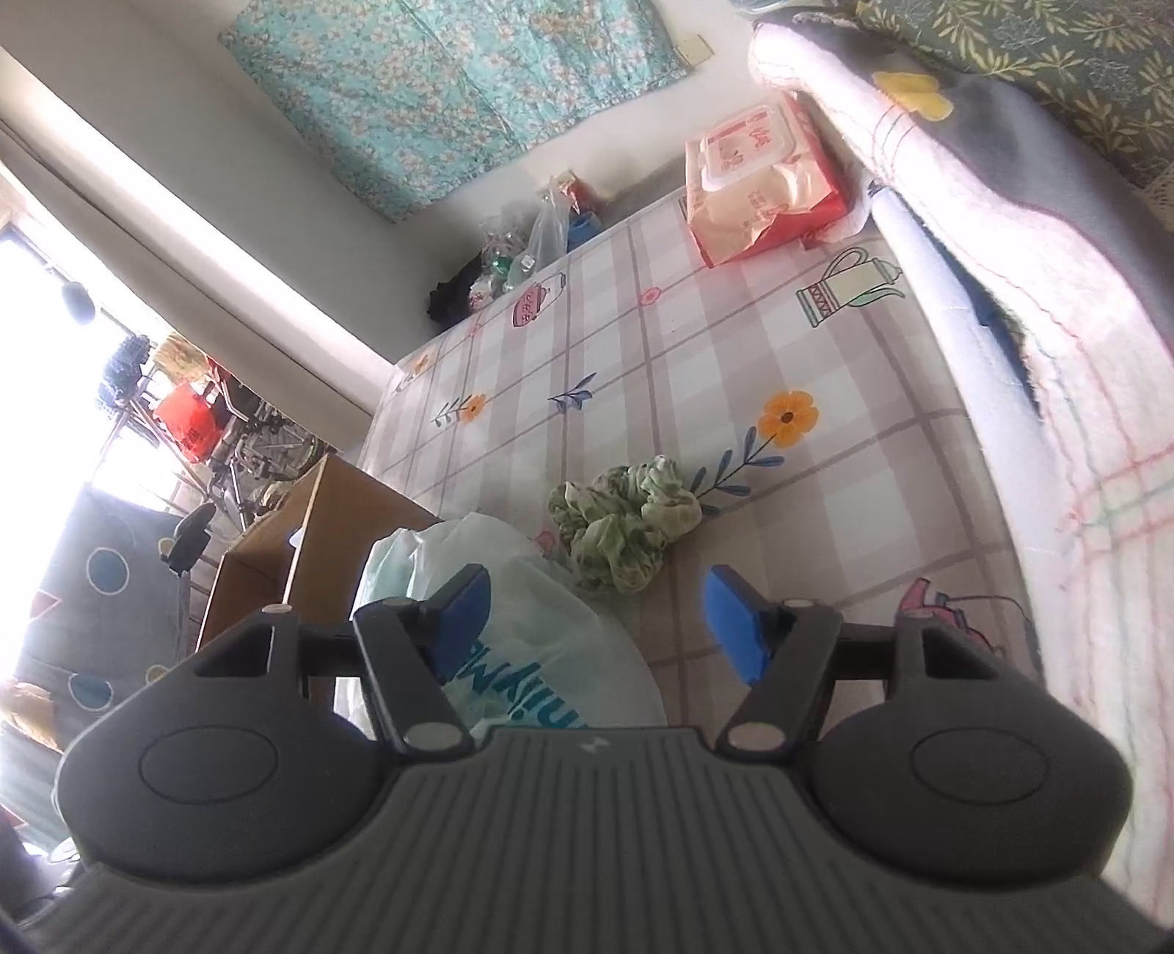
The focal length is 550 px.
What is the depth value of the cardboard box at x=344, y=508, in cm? Looks like 39.9 centimeters.
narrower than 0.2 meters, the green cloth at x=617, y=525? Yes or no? yes
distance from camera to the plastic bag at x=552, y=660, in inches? About 9.0 inches from the camera.
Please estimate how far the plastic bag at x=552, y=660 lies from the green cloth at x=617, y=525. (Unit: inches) About 3.2 inches.
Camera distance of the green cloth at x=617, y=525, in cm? About 28.1 centimeters from the camera.
